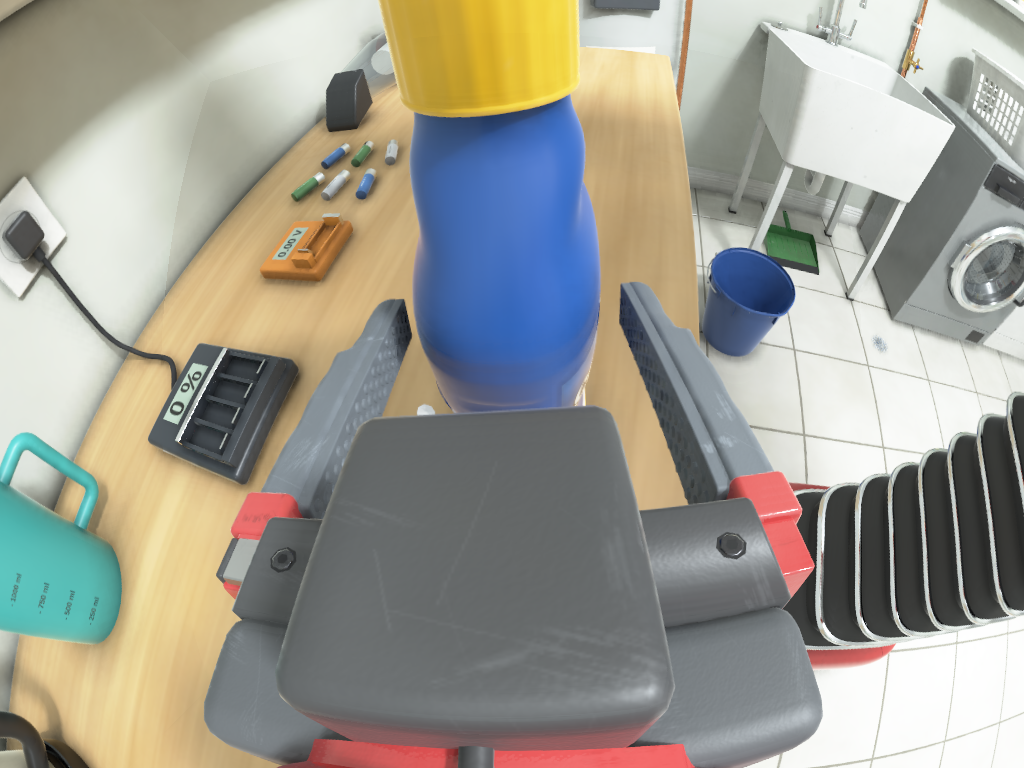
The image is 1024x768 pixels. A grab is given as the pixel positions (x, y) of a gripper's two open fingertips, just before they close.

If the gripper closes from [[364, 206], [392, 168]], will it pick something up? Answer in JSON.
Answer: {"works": false, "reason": "slips"}

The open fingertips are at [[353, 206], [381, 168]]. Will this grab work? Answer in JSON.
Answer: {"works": true}

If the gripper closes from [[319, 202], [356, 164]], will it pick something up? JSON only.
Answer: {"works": false, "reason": "blocked"}

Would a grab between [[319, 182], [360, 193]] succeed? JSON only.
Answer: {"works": false, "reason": "blocked"}

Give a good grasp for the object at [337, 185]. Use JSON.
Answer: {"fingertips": [[317, 208], [359, 168]]}

